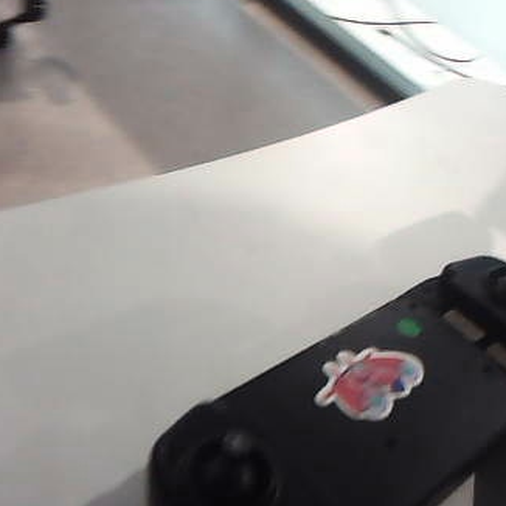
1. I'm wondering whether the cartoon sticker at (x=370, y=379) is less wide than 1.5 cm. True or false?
False
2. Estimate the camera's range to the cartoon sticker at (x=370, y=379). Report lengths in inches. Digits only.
11.6
